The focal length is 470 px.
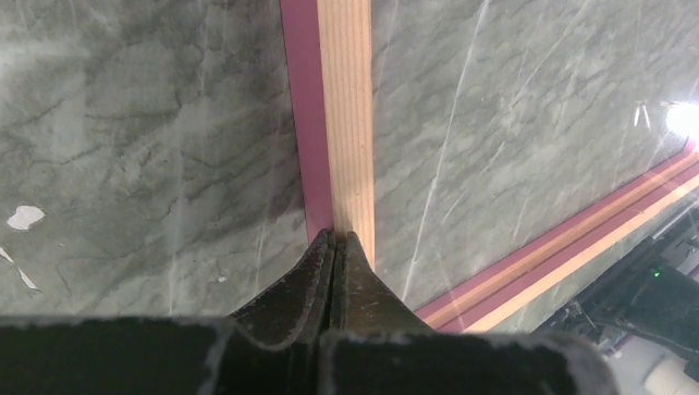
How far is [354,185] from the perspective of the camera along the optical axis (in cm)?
14.3

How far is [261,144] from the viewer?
0.459 ft

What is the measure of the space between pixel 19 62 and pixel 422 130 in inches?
4.89

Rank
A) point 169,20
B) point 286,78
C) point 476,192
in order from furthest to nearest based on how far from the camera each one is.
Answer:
point 476,192
point 286,78
point 169,20

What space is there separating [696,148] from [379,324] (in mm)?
386

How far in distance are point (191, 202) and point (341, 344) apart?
0.113 meters

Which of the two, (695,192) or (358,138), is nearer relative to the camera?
(358,138)

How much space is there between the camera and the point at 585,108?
235 mm

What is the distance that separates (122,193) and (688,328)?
42.4 centimetres

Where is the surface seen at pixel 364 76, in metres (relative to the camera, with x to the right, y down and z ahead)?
(0.004, -0.033, 0.127)

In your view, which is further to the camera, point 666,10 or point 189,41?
point 666,10

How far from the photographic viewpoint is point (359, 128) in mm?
135

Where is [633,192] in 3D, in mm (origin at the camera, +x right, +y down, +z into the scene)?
(198, -4, 322)

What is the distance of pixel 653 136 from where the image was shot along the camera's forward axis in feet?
0.995

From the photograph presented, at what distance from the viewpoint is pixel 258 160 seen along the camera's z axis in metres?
0.142

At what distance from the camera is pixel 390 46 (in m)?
0.148

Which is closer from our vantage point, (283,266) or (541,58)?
(283,266)

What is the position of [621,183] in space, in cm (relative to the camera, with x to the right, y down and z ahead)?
(18.2, -0.9, 31.0)

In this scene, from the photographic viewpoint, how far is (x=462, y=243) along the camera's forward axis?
0.231 metres

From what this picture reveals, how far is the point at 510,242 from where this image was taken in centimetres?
26.0

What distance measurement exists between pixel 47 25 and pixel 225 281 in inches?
3.58

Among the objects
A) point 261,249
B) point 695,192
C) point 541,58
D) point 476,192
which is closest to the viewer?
point 261,249

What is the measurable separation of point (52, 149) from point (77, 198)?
14 mm
